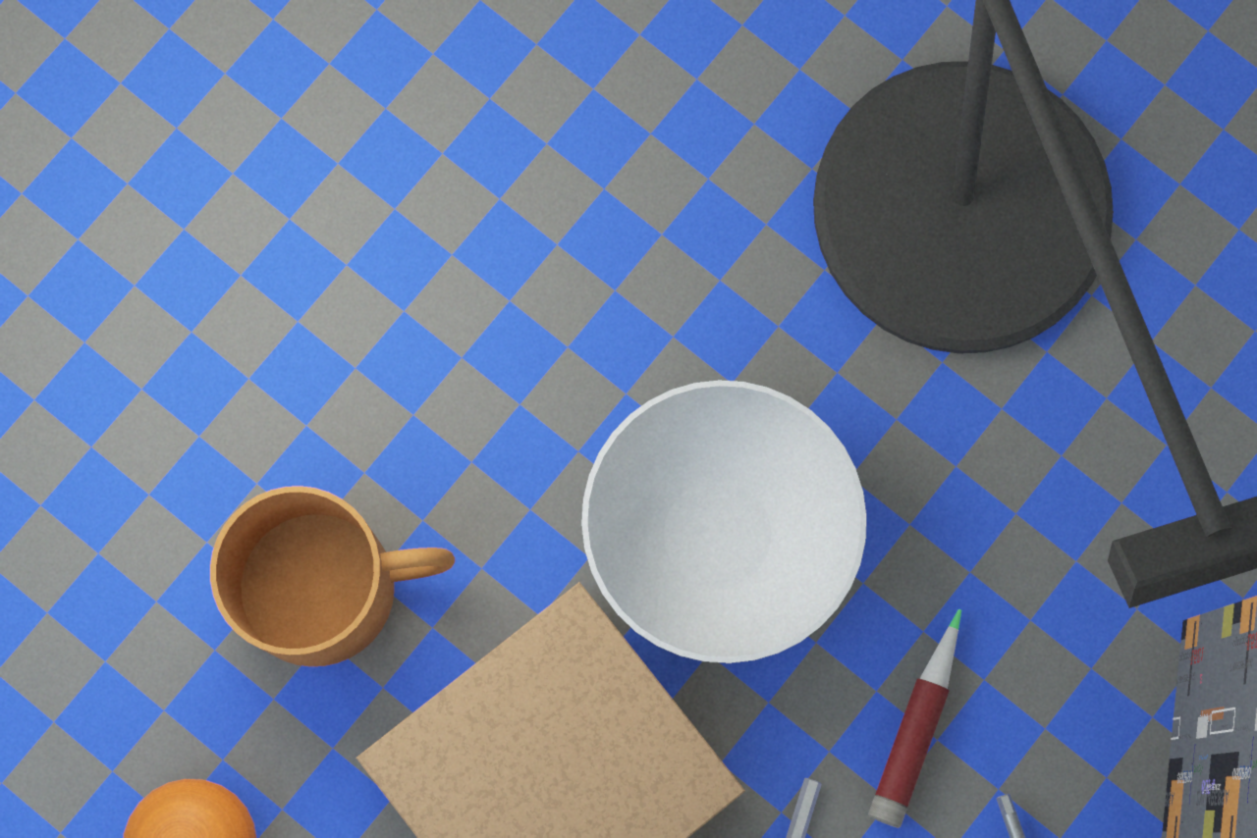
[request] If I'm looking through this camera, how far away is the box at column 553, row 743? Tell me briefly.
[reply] It's about 3.8 feet away.
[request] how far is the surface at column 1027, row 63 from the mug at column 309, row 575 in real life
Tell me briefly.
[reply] Roughly 1.6 feet in a straight line.
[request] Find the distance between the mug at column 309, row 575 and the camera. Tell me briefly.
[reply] It's about 4.1 feet away.
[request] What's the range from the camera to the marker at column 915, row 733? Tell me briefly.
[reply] 4.0 feet from the camera.
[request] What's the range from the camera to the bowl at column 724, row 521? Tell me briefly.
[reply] Its depth is about 4.1 feet.
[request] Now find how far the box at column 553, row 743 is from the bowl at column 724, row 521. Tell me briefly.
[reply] roughly 0.5 feet
